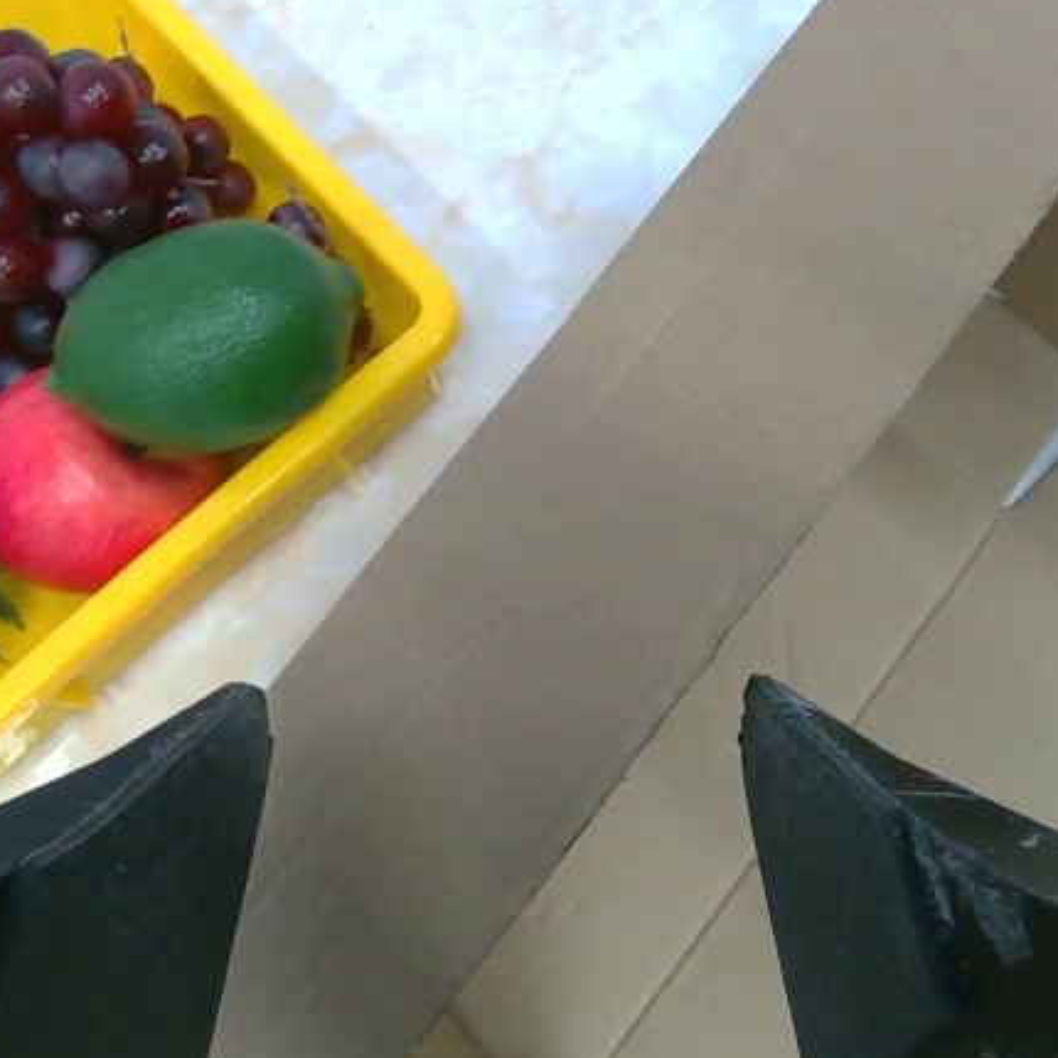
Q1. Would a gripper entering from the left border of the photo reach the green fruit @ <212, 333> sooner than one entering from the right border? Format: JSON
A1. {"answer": "yes"}

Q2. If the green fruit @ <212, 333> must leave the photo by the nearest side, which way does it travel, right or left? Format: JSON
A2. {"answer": "left"}

